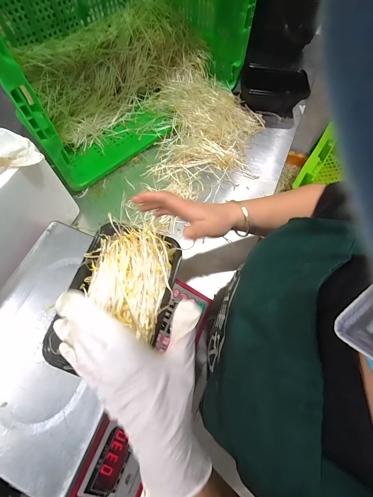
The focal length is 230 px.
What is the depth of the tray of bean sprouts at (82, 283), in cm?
28.5
